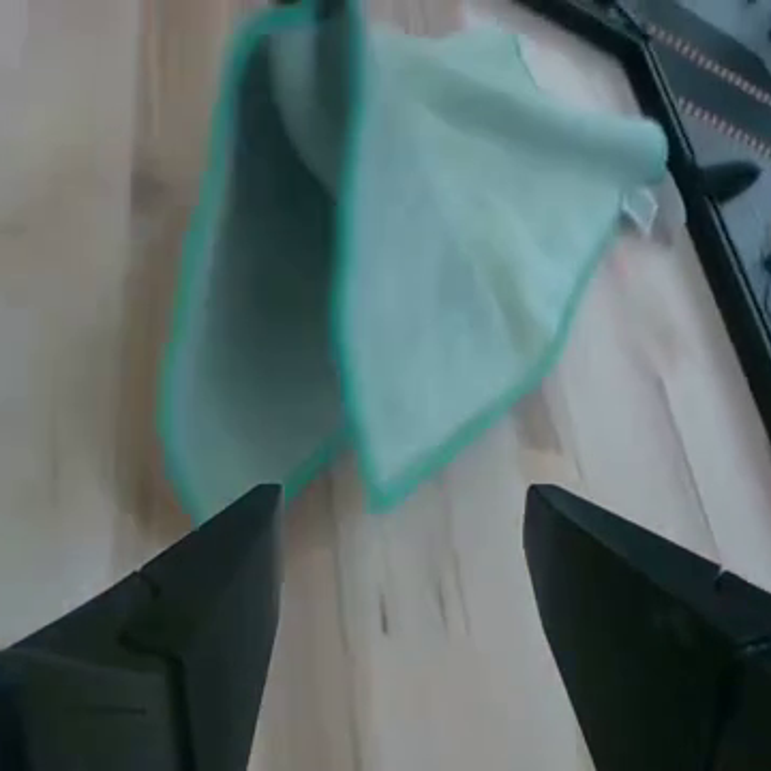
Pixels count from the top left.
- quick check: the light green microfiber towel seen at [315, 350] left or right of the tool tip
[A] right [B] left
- [B] left
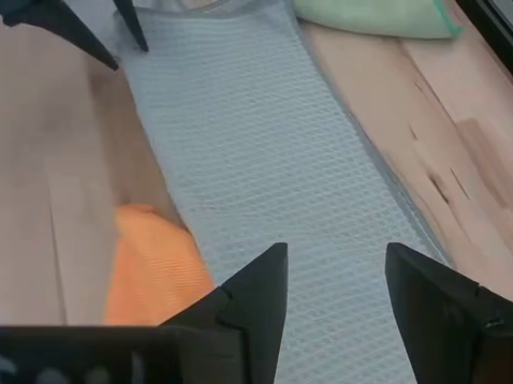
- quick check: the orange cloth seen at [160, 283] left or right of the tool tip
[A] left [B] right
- [A] left
